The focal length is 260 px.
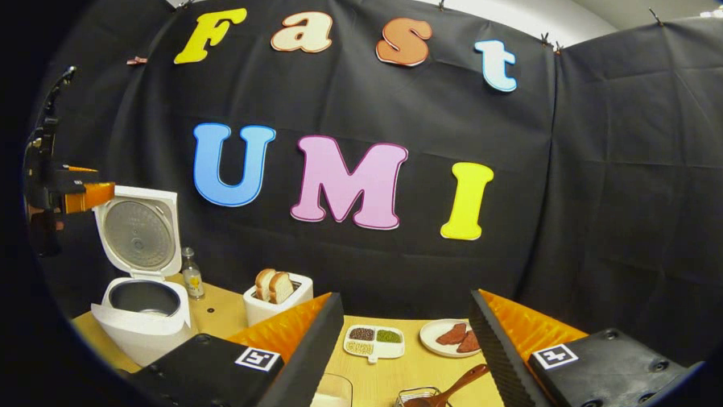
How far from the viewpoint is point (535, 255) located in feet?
2.769

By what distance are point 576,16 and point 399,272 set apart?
2.086 meters

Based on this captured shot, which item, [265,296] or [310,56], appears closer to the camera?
[265,296]

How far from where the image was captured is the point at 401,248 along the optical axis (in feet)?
2.803

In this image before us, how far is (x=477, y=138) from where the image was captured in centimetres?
81.7

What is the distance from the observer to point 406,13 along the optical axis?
756 mm

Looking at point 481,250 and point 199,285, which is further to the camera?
point 481,250

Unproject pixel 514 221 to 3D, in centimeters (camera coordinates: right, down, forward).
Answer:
(57.7, 8.9, 85.5)

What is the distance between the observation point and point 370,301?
87.0 cm

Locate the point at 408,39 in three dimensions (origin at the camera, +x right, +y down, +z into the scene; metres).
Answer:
(0.150, -0.688, 0.767)

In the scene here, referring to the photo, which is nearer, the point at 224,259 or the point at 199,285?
the point at 199,285

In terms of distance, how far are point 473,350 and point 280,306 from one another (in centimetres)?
48.7

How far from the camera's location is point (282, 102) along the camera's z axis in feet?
2.617

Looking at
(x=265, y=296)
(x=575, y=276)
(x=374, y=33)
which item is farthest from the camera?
(x=374, y=33)

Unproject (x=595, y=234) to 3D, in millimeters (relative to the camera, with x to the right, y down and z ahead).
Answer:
(784, 152, 605)

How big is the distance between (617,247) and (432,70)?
38.07 inches

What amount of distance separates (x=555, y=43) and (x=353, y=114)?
3.896 ft

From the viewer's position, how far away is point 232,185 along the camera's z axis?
2.699 ft

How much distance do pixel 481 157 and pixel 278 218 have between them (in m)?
0.741

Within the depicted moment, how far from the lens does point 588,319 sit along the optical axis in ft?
1.746

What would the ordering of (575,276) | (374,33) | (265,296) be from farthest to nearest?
(374,33) → (575,276) → (265,296)

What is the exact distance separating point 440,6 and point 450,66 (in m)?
0.382

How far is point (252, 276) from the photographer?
2.832 ft
